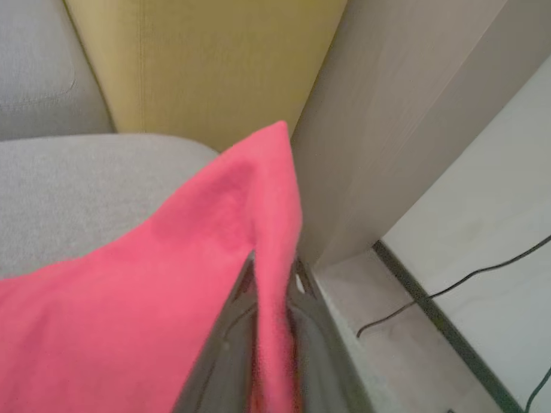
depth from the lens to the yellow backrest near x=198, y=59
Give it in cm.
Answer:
37.6
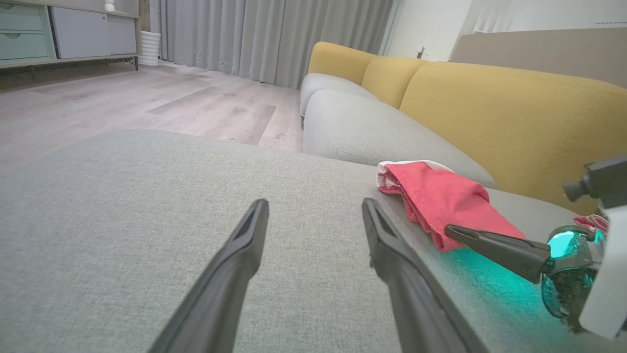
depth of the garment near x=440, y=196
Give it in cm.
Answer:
28.7
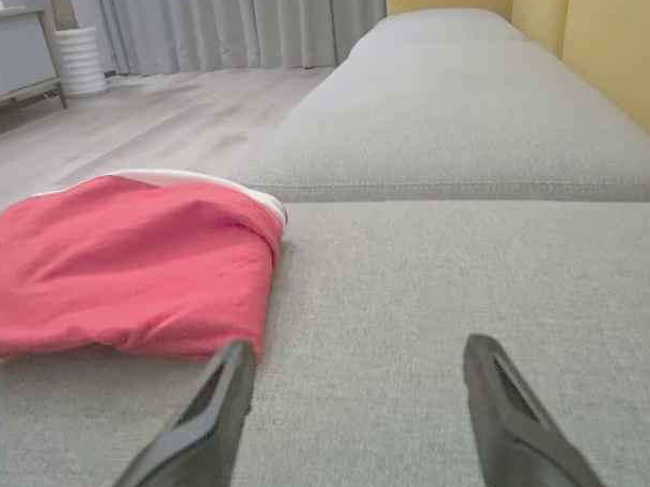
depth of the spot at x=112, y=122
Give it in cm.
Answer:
265.5
